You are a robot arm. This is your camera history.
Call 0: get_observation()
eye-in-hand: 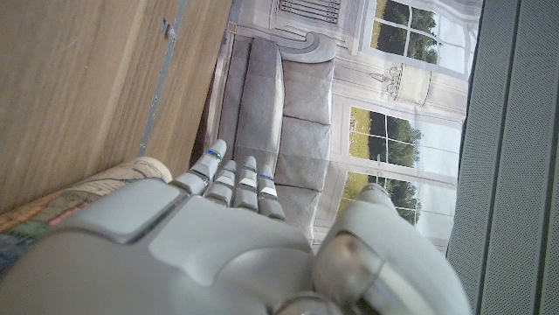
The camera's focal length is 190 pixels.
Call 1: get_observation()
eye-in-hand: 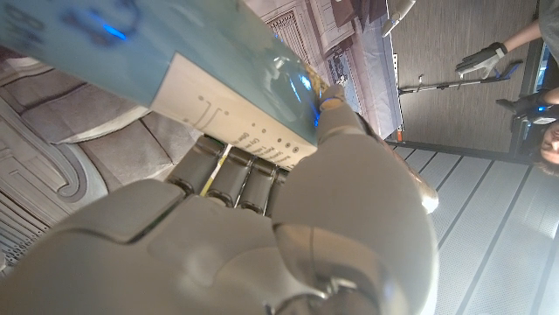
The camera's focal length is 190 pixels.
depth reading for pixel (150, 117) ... 0.557 m
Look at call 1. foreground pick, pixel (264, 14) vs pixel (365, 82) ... pixel (264, 14)
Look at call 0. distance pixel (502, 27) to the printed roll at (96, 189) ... 2.079 m
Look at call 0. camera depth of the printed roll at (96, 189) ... 0.138 m
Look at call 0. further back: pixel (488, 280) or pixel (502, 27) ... pixel (502, 27)
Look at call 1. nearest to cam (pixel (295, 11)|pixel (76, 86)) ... pixel (76, 86)
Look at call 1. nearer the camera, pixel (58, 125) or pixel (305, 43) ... pixel (58, 125)
